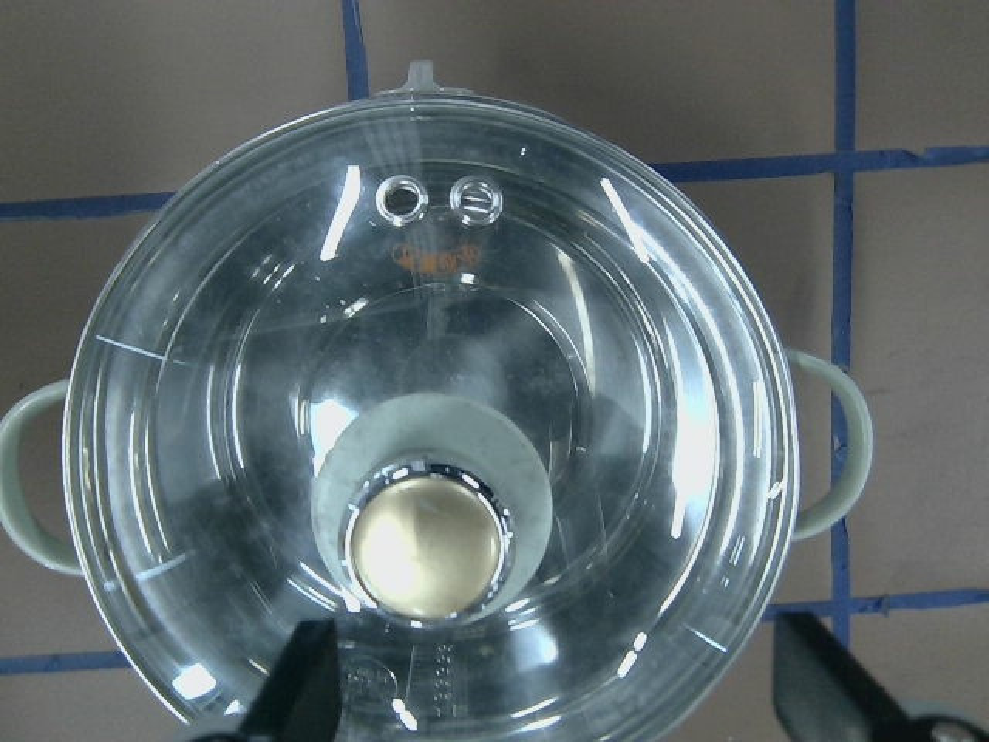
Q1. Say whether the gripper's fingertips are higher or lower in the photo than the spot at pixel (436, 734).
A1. The gripper's fingertips are higher in the photo.

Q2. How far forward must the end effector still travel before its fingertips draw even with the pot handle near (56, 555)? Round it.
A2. The pot handle near (56, 555) lies ahead of the gripper tips, along the gripper axis, by 9 cm.

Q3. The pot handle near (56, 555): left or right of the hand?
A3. The pot handle near (56, 555) is positioned to the gripper's left.

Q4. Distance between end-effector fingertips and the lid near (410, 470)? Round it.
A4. Straight-line range from the fingertips to the lid: 5 cm.

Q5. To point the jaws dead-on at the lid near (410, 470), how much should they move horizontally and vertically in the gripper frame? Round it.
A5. The in-plane displacement from the gripper axis to the lid near (410, 470) amounts to 3 cm left and 3 cm up.

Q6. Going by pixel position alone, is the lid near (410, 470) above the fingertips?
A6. Yes.

